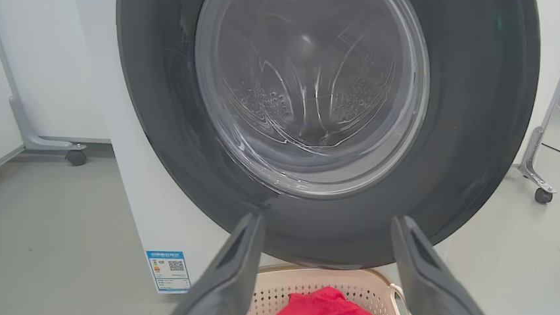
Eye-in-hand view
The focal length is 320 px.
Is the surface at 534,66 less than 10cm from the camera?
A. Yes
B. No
B
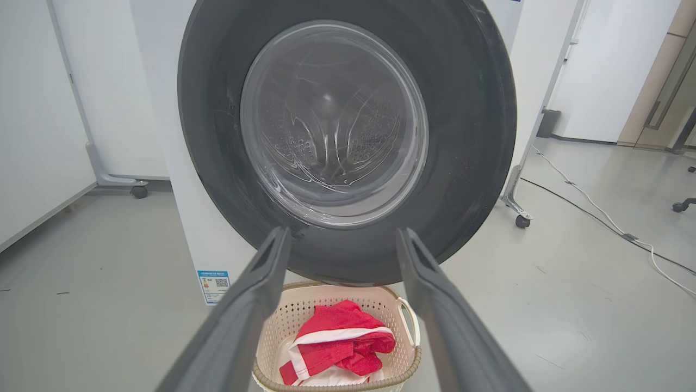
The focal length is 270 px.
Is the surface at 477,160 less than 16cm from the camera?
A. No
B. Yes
A
